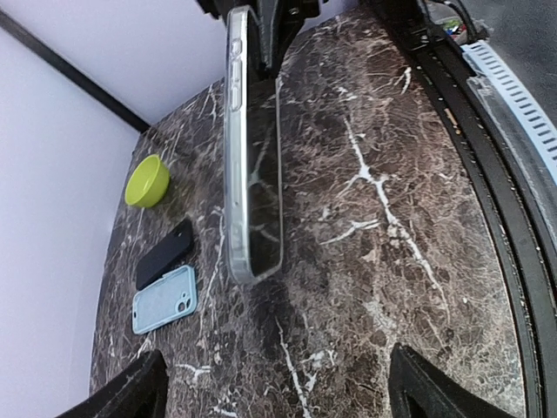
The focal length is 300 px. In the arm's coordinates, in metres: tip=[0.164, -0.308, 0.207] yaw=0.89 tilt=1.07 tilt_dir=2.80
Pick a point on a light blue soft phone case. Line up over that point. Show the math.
Light blue soft phone case: pixel (169, 300)
Spot straight below the gripper: (391, 363)
Offset right in the picture ≈ -0.312 m
Offset up in the picture ≈ 0.107 m
Picture right, in the arm's axes = (cos(yaw), sin(yaw)) = (cos(0.89), sin(0.89)) = (0.629, 0.777)
Picture up, in the arm's axes = (-sin(yaw), cos(yaw)) = (-0.777, 0.629)
Move = offset right × picture right + offset up × picture up = -0.312 × (0.629, 0.777) + 0.107 × (-0.777, 0.629) = (-0.279, -0.175) m
New position = tip + move = (0.164, -0.308) + (-0.279, -0.175) = (-0.115, -0.483) m
Length of the move = √((-0.279)² + (-0.175)²) = 0.329 m
Lined up to begin with (within 0.02 m)? 0.329 ≥ 0.02, so no
